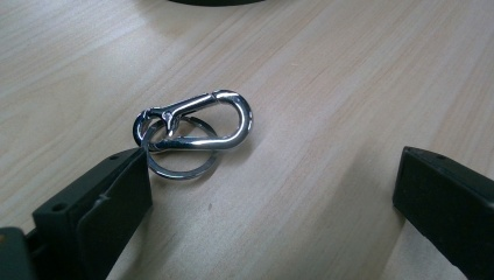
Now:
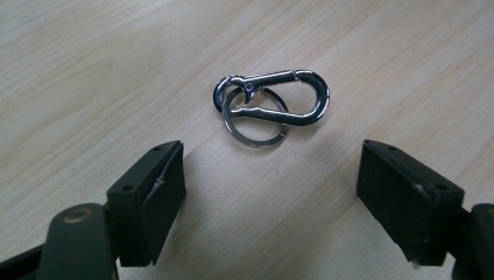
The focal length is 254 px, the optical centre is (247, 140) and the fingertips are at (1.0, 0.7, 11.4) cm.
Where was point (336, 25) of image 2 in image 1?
[263, 47]
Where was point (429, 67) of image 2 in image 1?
[361, 73]
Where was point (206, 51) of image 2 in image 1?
[131, 90]
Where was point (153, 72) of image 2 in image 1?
[73, 119]
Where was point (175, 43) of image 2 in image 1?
[98, 87]
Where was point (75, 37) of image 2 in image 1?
out of view
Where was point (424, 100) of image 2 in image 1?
[362, 106]
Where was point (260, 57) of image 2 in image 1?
[187, 88]
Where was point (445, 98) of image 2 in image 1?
[382, 100]
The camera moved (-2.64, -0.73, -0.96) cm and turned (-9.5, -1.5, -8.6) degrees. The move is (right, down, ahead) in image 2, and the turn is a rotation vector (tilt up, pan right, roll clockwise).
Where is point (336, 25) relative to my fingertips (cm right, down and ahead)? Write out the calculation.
Same point in image 1: (263, 47)
Lens distortion: small
With the camera's turn undone = (263, 47) rotated by (9.5, 1.5, 8.6) degrees = (289, 0)
Shift in x = 289 - 336 = -47 px
Pixels from centre = 289 - 247 = 42 px
Depth = (focal length × move right - pixels from centre × move ahead) / shift = (254 × (-2.64) - 42 × (-0.96)) / (-47) = (-670.56 - (-40.32)) / (-47) = -630.24 / (-47) = 13.4 cm
Right of the camera = (x - centre x) × depth / focal length = (336 - 247) × 13.4 / 254 = 4.7 cm
Down from the camera = (y - centre y) × depth / focal length = (25 - 140) × 13.4 / 254 = -6.1 cm
Offset = (right, down, depth) - fingertips = (4.7, -6.1, 13.4) - (1.0, 0.7, 11.4) = (3.7, -6.8, 2.0) cm
If I closed now, would that point be between the fingertips? no
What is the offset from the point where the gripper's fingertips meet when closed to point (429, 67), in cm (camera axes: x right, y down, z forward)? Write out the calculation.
Same point in image 1: (361, 73)
Lens distortion: small
With the camera's turn undone = (361, 73) rotated by (9.5, 1.5, 8.6) degrees = (388, 45)
Shift in x = 388 - 429 = -41 px
Pixels from centre = 388 - 247 = 141 px
Depth = (focal length × move right - pixels from centre × move ahead) / shift = (254 × (-2.64) - 141 × (-0.96)) / (-41) = (-670.56 - (-135.36)) / (-41) = -535.2 / (-41) = 13.1 cm
Right of the camera = (x - centre x) × depth / focal length = (429 - 247) × 13.1 / 254 = 9.4 cm
Down from the camera = (y - centre y) × depth / focal length = (67 - 140) × 13.1 / 254 = -3.8 cm
Offset = (right, down, depth) - fingertips = (9.4, -3.8, 13.1) - (1.0, 0.7, 11.4) = (8.4, -4.5, 1.7) cm
If I closed now, would that point be between the fingertips? no
